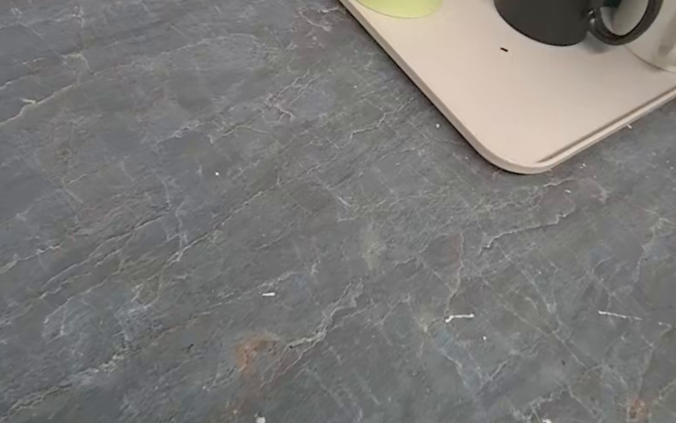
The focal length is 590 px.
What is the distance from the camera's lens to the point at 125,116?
334 mm

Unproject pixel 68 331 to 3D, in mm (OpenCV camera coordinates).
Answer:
(-108, 43, 265)

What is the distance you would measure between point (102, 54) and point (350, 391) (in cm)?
23.4

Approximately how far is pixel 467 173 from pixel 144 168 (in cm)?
17.8

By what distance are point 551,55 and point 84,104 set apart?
31.6cm

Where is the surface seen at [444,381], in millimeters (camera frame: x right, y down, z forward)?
(50, 69, 273)

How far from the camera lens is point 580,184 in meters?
0.353

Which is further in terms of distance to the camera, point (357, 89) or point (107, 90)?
point (357, 89)

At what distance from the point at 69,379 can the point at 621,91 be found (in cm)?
38.0

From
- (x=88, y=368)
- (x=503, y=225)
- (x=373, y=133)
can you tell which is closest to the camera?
(x=88, y=368)

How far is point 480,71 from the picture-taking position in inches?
15.68

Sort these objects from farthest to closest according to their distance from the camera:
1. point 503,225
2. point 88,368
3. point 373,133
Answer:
1. point 373,133
2. point 503,225
3. point 88,368

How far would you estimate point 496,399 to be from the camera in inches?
10.65

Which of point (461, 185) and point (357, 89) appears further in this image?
point (357, 89)

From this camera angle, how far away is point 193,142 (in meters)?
0.330

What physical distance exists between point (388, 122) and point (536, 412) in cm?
17.3

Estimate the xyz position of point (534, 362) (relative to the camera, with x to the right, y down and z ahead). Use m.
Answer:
(0.096, 0.066, 0.283)

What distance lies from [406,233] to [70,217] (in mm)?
162

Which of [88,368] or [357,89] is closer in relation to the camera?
[88,368]

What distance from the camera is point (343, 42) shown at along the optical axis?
1.304 feet

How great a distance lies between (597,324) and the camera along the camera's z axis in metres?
0.299

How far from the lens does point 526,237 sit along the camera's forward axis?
12.75 inches

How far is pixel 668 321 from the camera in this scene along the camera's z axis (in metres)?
0.306
